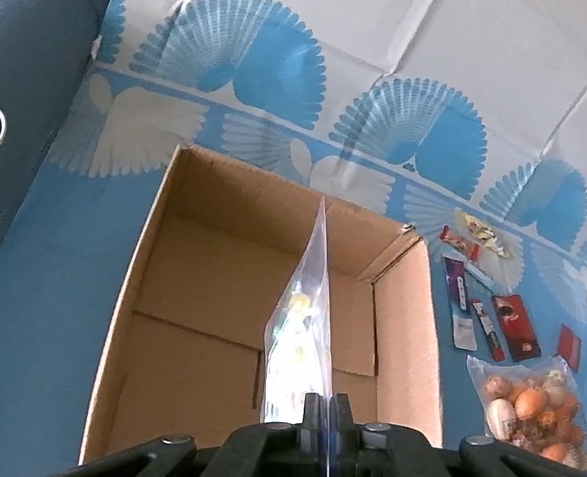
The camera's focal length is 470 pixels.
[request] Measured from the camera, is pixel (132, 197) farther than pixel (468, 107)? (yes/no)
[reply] No
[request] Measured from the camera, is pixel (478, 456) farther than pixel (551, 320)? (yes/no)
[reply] No
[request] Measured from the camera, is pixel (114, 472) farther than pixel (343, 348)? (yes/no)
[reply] No
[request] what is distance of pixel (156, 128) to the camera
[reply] 60.1 cm
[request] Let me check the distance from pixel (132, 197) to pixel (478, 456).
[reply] 52.6 cm
